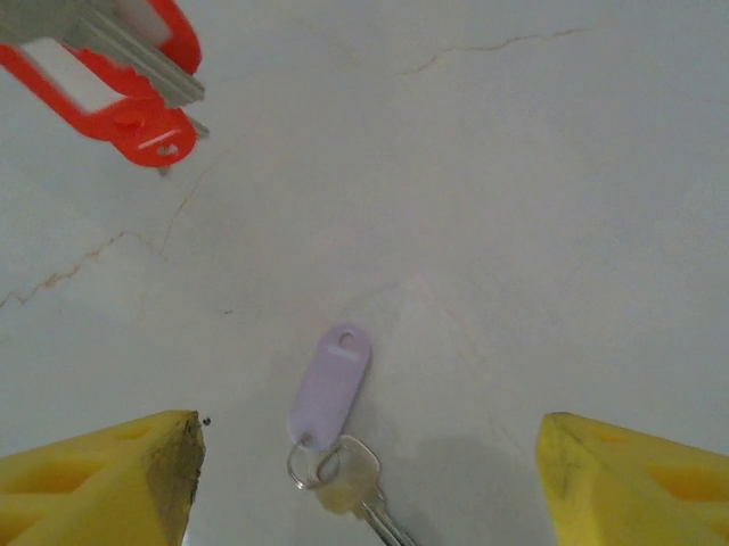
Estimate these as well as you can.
What left/right and up/down correction puts the red-tagged key near x=114, y=85 dead ahead of the jaws, in centimeters? Left 7.0 centimeters, then up 6.4 centimeters
How deep is the pale purple tag near x=330, y=385 relative to the fingertips, in the gripper's pointing direction, in centimeters? About 6.4 centimeters
Measured only along the gripper's pointing direction, how far away from the fingertips is the red-tagged key near x=114, y=85, in centimeters? About 6.2 centimeters
Tell me whether the pale purple tag near x=330, y=385 is left or right of the end effector. Left
